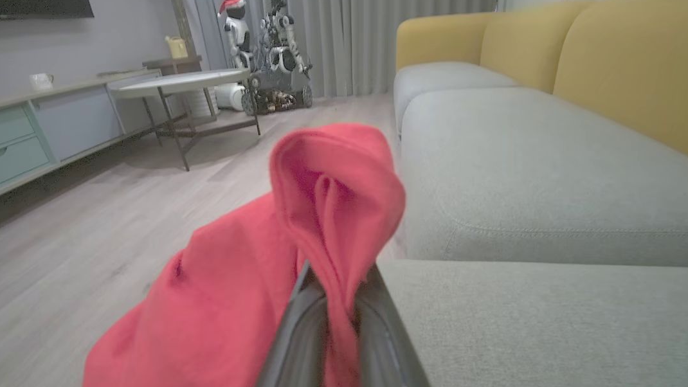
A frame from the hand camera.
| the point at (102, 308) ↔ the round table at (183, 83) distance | 1.20 meters |
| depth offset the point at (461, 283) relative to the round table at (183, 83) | -1.30 meters |
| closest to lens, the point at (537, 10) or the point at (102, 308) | the point at (102, 308) |
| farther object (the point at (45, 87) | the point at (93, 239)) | the point at (45, 87) |
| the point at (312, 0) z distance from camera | 3.24 meters |
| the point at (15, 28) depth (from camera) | 1.66 meters |
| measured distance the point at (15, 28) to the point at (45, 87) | 0.44 meters |
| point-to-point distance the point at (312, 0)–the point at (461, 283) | 3.57 meters |
